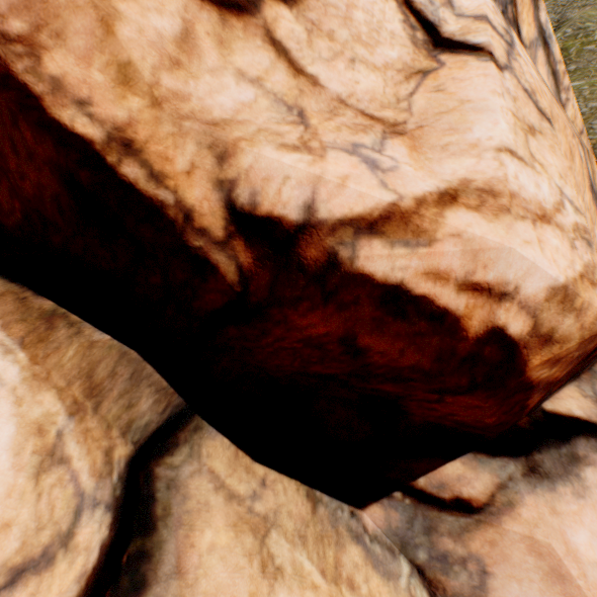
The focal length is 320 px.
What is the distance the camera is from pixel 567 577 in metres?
3.71

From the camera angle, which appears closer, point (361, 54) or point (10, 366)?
point (10, 366)

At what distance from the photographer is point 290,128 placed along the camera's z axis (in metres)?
3.43

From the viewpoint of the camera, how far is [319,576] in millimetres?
3652

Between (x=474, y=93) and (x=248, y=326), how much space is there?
14.3ft

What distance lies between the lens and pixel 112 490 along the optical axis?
3.13 m

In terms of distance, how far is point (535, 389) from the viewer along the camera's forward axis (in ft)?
12.8

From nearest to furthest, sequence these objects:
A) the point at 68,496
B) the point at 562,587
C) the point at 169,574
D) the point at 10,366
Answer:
1. the point at 68,496
2. the point at 10,366
3. the point at 169,574
4. the point at 562,587

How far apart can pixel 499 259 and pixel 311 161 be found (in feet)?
6.70

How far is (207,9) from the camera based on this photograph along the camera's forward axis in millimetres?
3246

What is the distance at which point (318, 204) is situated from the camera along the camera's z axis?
10.1ft

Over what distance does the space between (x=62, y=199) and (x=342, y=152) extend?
2803 mm

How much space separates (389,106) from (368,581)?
6.03 m

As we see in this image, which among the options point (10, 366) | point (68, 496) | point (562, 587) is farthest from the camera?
point (562, 587)

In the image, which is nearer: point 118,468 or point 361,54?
point 118,468

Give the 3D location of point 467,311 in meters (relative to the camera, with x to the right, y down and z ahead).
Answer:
(1.68, 0.12, 3.27)

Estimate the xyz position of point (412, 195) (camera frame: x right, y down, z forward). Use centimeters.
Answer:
(112, -102, 321)

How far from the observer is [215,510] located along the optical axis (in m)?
3.72

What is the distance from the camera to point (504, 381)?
11.6 feet

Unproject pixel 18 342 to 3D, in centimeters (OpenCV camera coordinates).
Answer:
(-275, 43, 312)

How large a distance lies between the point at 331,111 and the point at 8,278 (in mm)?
4083

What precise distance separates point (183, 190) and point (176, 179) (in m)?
0.12
